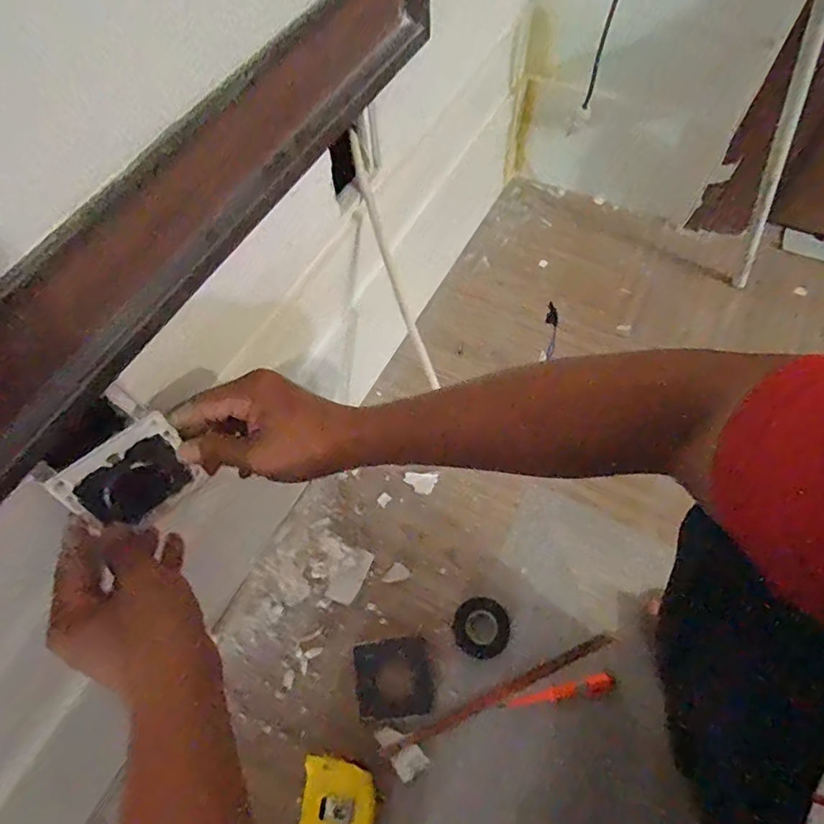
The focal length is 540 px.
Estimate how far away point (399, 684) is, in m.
0.635
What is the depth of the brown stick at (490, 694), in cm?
62.2
